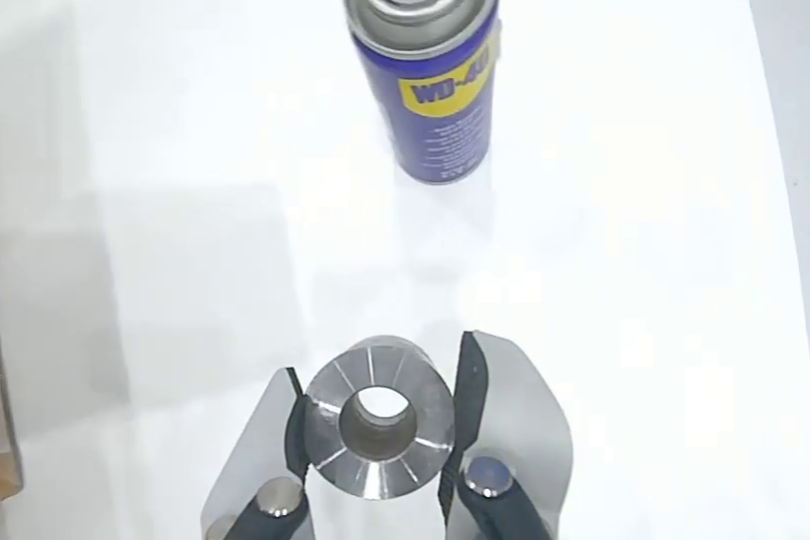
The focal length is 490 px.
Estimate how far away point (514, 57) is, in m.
0.218
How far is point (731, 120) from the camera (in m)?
0.201
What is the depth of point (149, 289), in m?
0.245
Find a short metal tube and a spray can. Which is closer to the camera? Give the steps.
Short metal tube: at (377, 475), depth ≈ 10.7 cm
Spray can: at (428, 42), depth ≈ 12.9 cm
Compare the depths: 10.7 < 12.9
Closer to the camera: short metal tube
